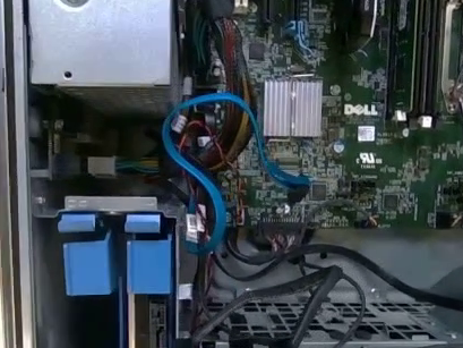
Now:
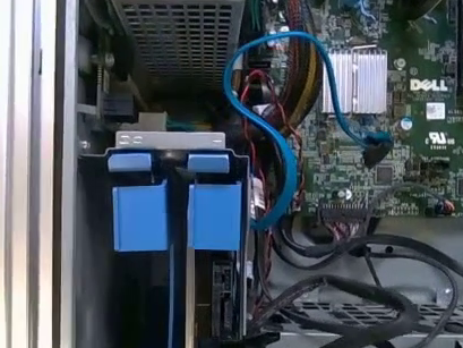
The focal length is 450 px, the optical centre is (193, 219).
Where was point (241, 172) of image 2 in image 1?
[170, 229]
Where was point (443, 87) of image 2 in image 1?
[373, 112]
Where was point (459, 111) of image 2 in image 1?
[386, 134]
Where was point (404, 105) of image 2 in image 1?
[338, 128]
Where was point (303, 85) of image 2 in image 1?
[237, 131]
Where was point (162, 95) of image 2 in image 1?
[116, 121]
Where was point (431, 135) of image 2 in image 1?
[362, 155]
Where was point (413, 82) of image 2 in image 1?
[347, 106]
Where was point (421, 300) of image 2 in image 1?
[349, 299]
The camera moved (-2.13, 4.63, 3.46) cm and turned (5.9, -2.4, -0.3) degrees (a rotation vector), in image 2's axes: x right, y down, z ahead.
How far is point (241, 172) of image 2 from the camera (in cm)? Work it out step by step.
In image 1: (170, 229)
Lens distortion: small
Corrected for the turn = (170, 229) rotated by (-5.9, 2.4, 0.3) degrees = (189, 276)
Parallax in y = 276 − 172 = 104 px
Pixels from centre = 276 − 219 = 57 px
Depth = (focal length × move down − pixels from centre × move ahead) ÷ parallax = (450 × 4.63 − 57 × 3.46) ÷ 104 = (2083.5 − 197.22) ÷ 104 = 1886.28 ÷ 104 = 18.1 cm
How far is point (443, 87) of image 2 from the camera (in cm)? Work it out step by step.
In image 1: (373, 112)
Lens distortion: small
Corrected for the turn = (373, 112) rotated by (-5.9, 2.4, 0.3) degrees = (392, 159)
Parallax in y = 159 − 87 = 72 px
Pixels from centre = 159 − 219 = -60 px
Depth = (focal length × move down − pixels from centre × move ahead) ÷ parallax = (450 × 4.63 − (-60) × 3.46) ÷ 72 = (2083.5 − (-207.6)) ÷ 72 = 2291.1 ÷ 72 = 31.8 cm
